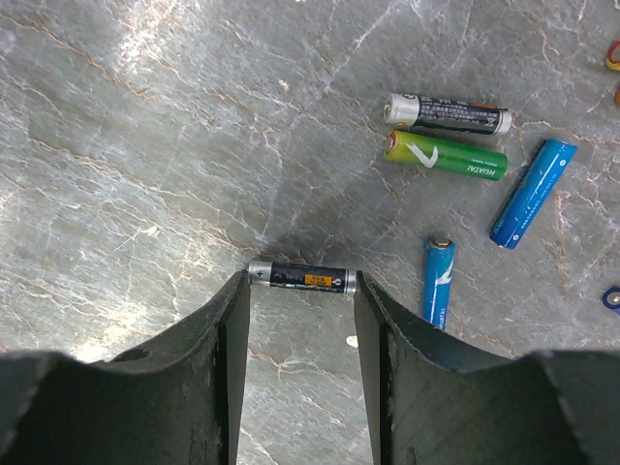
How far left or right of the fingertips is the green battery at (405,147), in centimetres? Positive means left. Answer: -3.5
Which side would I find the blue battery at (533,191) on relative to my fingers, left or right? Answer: right
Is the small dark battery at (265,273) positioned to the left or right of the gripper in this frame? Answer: left
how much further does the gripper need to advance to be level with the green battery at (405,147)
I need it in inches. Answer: 0.9
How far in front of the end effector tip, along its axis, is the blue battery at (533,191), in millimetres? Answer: 17
